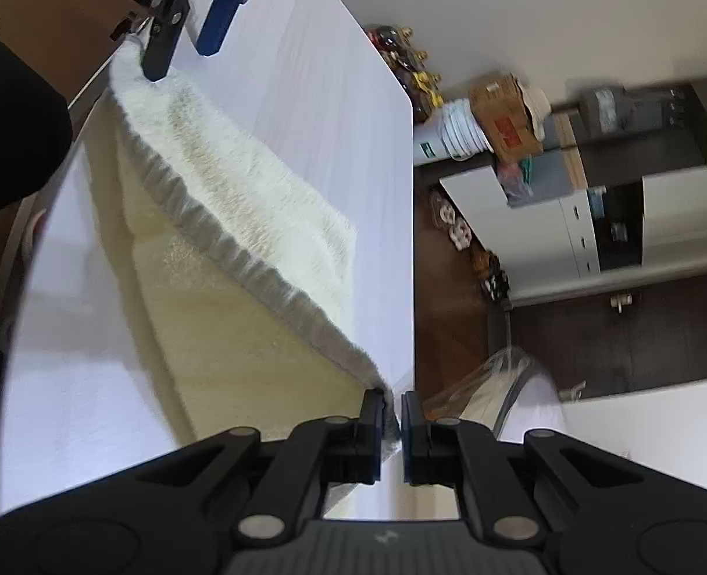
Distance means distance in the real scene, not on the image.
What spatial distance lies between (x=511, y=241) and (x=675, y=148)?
123.8 centimetres

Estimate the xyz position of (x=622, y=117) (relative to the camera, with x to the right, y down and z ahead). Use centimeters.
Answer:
(140.4, -92.3, 185.1)

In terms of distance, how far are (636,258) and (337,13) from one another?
3.164 meters

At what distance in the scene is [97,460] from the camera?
160mm

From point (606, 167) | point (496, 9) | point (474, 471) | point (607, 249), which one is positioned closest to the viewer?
point (474, 471)

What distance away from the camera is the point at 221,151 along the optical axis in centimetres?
26.4

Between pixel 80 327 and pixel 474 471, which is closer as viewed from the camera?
pixel 474 471

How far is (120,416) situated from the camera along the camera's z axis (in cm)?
17.7

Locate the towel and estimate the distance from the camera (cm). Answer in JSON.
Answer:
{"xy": [247, 197], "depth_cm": 27.9}

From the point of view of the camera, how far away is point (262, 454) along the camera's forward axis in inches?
3.27

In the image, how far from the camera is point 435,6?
61.55 inches

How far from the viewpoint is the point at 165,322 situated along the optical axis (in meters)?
0.208

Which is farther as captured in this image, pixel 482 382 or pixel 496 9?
pixel 496 9

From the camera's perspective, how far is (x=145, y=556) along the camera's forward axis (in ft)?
0.150

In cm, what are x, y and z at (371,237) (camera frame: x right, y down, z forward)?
(1.8, -4.9, 42.6)

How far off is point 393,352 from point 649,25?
207.4 centimetres

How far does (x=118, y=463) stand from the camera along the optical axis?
0.169 metres

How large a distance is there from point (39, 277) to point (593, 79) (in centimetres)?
235.3
